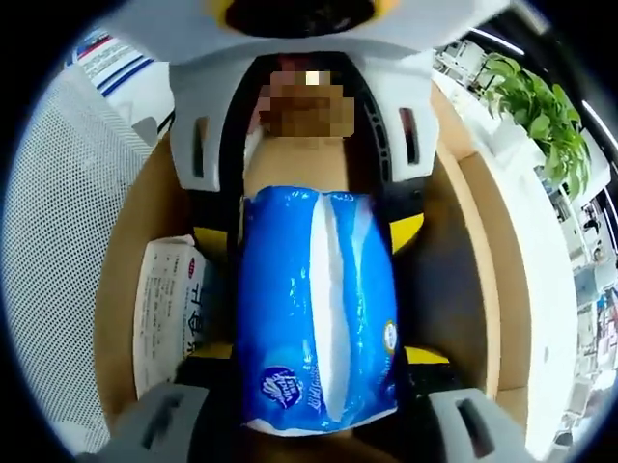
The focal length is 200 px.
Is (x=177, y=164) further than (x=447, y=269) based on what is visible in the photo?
No

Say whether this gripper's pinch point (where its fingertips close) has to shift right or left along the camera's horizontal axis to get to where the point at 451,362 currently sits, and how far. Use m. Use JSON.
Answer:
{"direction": "right", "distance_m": 0.058}

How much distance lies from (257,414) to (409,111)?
138 millimetres

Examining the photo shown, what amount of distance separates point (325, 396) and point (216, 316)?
74 millimetres

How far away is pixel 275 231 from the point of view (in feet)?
0.290

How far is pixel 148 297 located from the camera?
0.065 m

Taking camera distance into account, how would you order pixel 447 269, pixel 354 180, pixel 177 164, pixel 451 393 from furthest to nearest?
pixel 354 180 > pixel 447 269 > pixel 177 164 > pixel 451 393

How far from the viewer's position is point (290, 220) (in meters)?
0.089

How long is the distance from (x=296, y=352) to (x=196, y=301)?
54 millimetres

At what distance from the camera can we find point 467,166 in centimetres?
19.5

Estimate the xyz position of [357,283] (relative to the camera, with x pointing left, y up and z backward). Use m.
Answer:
(-0.017, -0.015, -0.087)

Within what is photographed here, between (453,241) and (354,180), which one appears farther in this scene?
(354,180)

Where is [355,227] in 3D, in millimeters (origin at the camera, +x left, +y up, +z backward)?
(-18, 10, -95)

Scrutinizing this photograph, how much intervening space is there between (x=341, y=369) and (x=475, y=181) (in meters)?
0.253

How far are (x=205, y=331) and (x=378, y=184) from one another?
0.114 m

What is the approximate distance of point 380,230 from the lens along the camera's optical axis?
10.3 centimetres

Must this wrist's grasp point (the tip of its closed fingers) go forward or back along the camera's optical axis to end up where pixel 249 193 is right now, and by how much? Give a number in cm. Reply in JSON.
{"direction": "forward", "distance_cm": 3.3}

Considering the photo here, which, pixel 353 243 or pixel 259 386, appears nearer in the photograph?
pixel 259 386

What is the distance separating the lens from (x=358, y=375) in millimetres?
74

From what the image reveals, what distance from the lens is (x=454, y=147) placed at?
0.188m

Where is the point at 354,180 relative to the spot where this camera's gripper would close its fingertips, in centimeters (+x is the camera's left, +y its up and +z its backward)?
(-2.4, 12.1, -5.6)

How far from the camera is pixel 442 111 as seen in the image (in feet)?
0.496

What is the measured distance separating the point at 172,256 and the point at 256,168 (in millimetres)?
125

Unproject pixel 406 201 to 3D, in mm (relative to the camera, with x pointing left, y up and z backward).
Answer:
(-43, 24, -92)

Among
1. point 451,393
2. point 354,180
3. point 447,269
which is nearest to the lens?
point 451,393

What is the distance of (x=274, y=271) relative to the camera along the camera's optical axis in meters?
0.082

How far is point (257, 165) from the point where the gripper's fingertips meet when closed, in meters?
0.157
